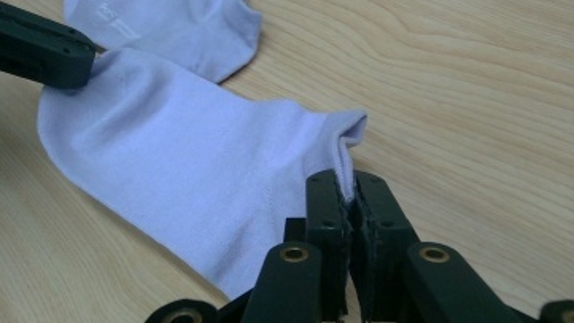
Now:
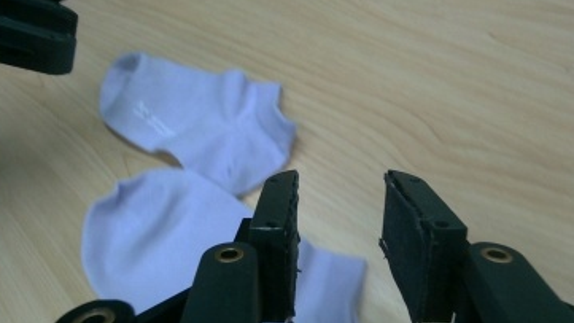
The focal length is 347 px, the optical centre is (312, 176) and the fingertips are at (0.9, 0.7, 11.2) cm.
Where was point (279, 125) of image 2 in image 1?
[245, 18]
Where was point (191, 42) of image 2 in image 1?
out of view
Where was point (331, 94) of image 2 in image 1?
out of view
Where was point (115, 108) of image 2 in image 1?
[78, 12]
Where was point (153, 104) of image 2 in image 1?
[117, 6]
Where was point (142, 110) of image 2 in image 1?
[106, 12]
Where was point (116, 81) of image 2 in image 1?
out of view
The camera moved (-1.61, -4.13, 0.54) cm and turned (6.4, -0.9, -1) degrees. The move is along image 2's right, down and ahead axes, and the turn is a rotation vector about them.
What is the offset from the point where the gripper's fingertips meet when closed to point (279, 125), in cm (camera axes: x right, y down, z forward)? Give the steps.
Same point in image 1: (245, 18)
Lens distortion: small
Corrected for the turn = (245, 18) rotated by (-6.4, 0.9, 1) degrees = (256, 62)
Shift in y = 62 - 125 = -63 px
Pixels from centre = 62 - 176 = -114 px
Depth = (focal length * move down - pixels from centre * move ahead) / shift = (347 * (-4.13) - (-114) * 0.54) / (-63) = (-1433.11 - (-61.56)) / (-63) = -1371.55 / (-63) = 21.8 cm
Right of the camera = (x - centre x) * depth / focal length = (279 - 312) * 21.8 / 347 = -2.1 cm
Down from the camera = (y - centre y) * depth / focal length = (125 - 176) * 21.8 / 347 = -3.2 cm
Offset = (right, down, depth) - fingertips = (-2.1, -3.2, 21.8) - (0.9, 0.7, 11.2) = (-3.0, -3.9, 10.6) cm
Would the fingertips close on that exact spot? no
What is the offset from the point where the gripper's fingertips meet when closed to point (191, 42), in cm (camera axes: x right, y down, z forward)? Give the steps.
Same point in image 1: out of view, so can't triangulate
Depth ~ 30.8 cm
Right of the camera = (x - centre x) * depth / focal length = (191 - 312) * 30.8 / 347 = -10.7 cm
Down from the camera = (y - centre y) * depth / focal length = (42 - 176) * 30.8 / 347 = -11.9 cm
Offset = (right, down, depth) - fingertips = (-10.7, -11.9, 30.8) - (0.9, 0.7, 11.2) = (-11.6, -12.6, 19.6) cm
Would the fingertips close on that exact spot? no
